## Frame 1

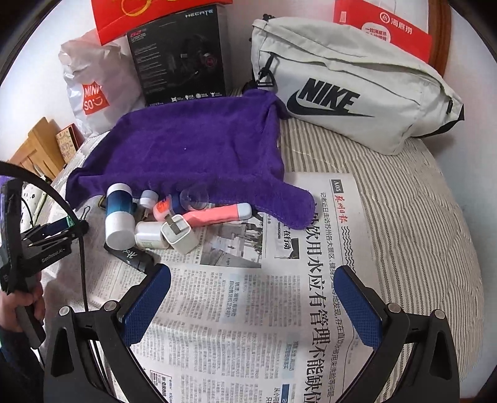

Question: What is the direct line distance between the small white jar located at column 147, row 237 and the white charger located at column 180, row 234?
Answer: 0.038 metres.

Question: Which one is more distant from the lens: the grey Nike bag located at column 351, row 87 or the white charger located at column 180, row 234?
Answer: The grey Nike bag.

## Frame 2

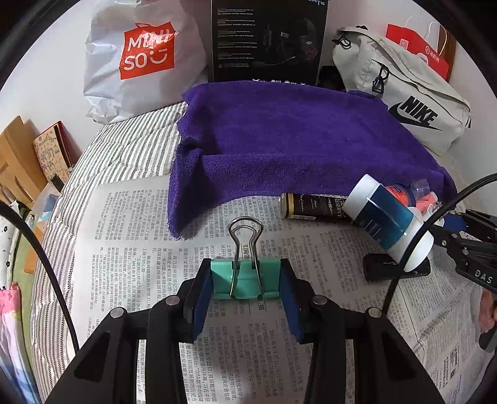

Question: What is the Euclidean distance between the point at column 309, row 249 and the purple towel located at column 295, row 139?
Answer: 0.133 metres.

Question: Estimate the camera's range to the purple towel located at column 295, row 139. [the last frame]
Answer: 0.203 metres.

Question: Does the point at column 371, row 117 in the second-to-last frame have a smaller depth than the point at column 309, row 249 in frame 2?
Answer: Nope.

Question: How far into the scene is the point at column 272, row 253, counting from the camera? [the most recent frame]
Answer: 0.131 metres.

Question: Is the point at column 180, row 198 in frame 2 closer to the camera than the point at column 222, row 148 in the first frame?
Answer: Yep.

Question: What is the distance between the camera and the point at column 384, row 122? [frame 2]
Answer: 0.246 metres.

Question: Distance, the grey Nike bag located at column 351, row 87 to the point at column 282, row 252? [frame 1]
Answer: 0.249 metres.

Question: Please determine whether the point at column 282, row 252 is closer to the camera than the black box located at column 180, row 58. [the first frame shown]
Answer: Yep.

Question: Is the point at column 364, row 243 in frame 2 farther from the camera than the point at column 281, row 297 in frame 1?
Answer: Nope.

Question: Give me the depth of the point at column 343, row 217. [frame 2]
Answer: 0.140 metres.

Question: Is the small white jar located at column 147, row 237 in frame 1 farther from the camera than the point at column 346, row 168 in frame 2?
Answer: Yep.

